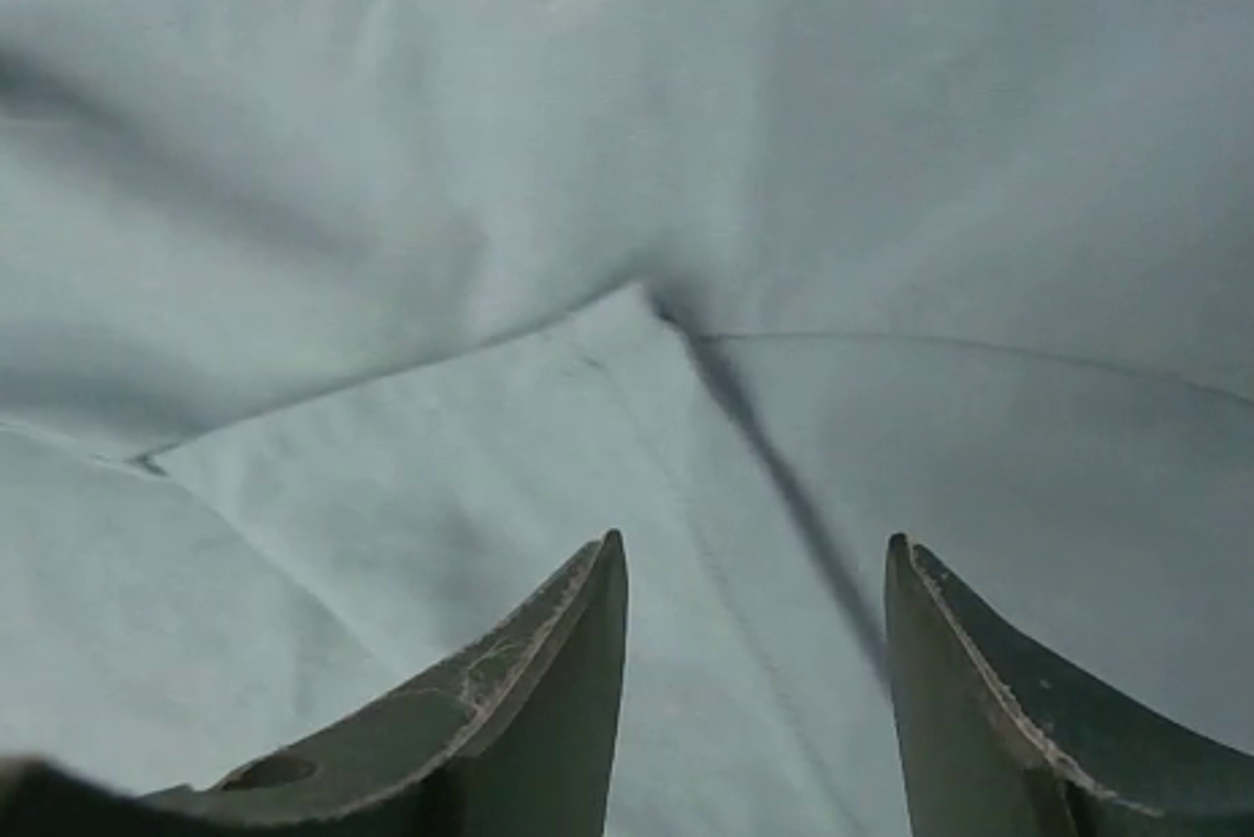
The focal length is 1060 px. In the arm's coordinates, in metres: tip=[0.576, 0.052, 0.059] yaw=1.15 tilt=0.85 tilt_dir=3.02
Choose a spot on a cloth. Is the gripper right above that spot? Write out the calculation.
Cloth: pixel (1136, 237)
Where the gripper would land: (832, 522)
Offset right in the picture: about 0.050 m
Offset up in the picture: about 0.049 m
Picture right, in the arm's axes = (cos(yaw), sin(yaw)) = (cos(1.15), sin(1.15)) = (0.408, 0.913)
Picture up, in the arm's axes = (-sin(yaw), cos(yaw)) = (-0.913, 0.408)
Move = offset right * picture right + offset up * picture up = 0.050 * (0.408, 0.913) + 0.049 * (-0.913, 0.408) = (-0.024, 0.066) m
New position = tip + move = (0.576, 0.052) + (-0.024, 0.066) = (0.552, 0.118) m
Distance to move = sqrt((-0.024)^2 + 0.066^2) = 0.070 m
Lined up (within 0.02 m)? 0.070 >= 0.02, so no
